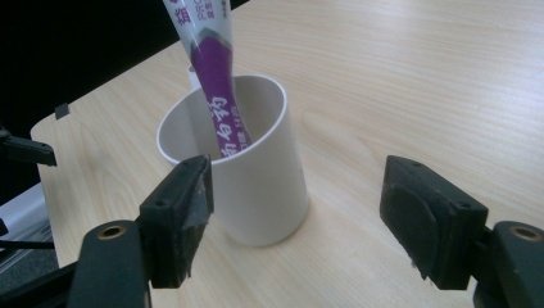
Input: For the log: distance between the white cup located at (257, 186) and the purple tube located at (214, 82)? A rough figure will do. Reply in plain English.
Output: The actual distance between the white cup located at (257, 186) and the purple tube located at (214, 82) is close to 6 centimetres.
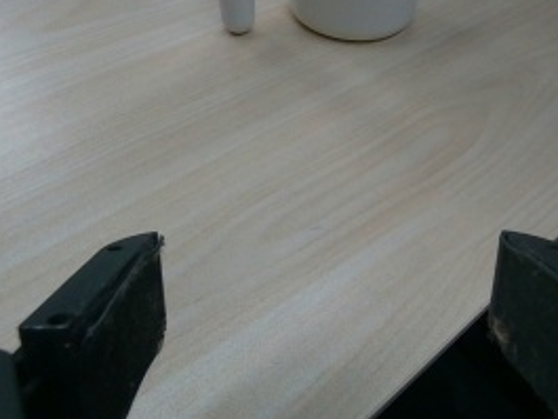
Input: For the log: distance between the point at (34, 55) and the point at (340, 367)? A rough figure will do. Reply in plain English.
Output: The actual distance between the point at (34, 55) and the point at (340, 367) is close to 21 centimetres.
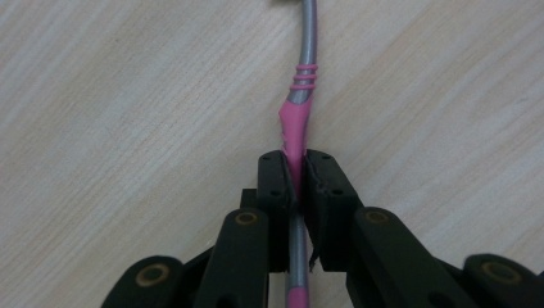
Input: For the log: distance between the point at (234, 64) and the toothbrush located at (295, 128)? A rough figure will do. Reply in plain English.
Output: The actual distance between the point at (234, 64) and the toothbrush located at (295, 128) is close to 4 centimetres.
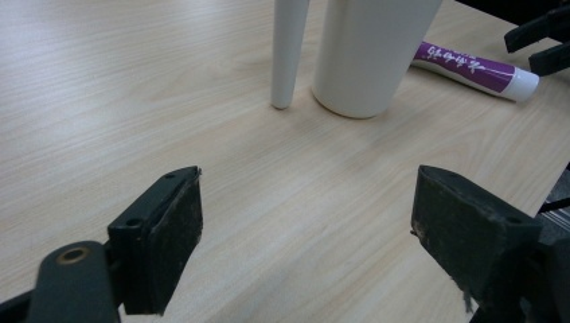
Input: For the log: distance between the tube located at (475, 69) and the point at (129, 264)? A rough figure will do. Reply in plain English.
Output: The actual distance between the tube located at (475, 69) and the point at (129, 264) is close to 32 centimetres.
